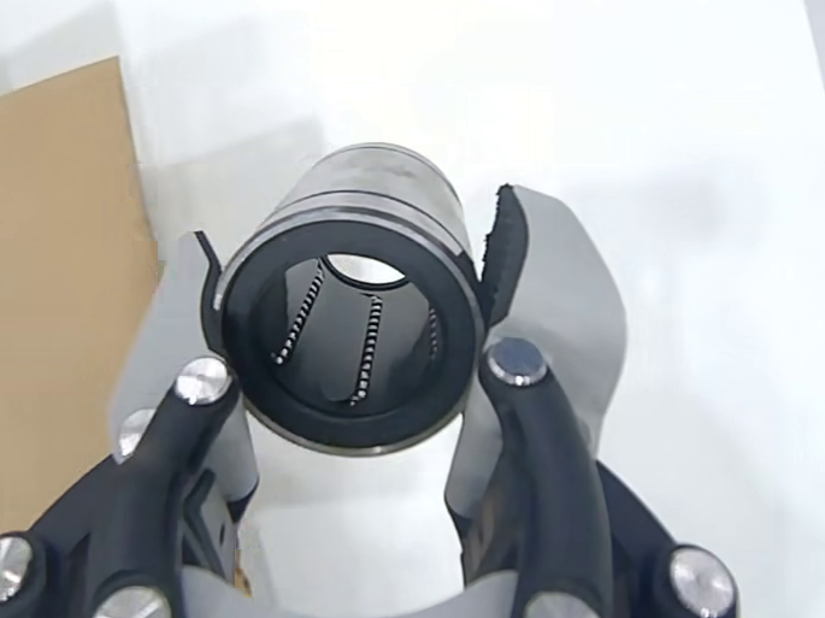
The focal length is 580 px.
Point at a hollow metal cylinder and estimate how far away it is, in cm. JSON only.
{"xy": [348, 306], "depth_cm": 13.6}
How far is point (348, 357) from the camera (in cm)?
12.2
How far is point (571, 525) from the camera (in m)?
0.067
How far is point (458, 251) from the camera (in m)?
0.105
